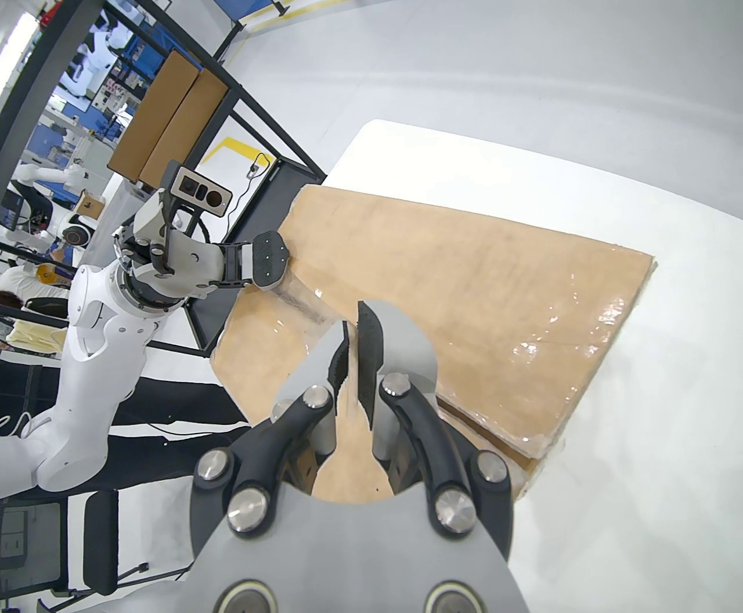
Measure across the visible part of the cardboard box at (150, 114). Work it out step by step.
True size ≈ 6.9 cm
Opposite edges: (139, 108), (168, 124)
Size in the image = √((168 − 139)² + (124 − 108)²) = 33 px
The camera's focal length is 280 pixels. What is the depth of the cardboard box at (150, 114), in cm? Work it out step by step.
Depth = focal length × true size ÷ size in the image = 280 × 6.9 ÷ 33 = 58.5 cm
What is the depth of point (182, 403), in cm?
86.9
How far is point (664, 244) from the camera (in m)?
0.253
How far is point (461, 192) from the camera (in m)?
0.399
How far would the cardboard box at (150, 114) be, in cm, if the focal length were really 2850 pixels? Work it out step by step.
Depth = focal length × true size ÷ size in the image = 2850 × 6.9 ÷ 33 = 595.9 cm
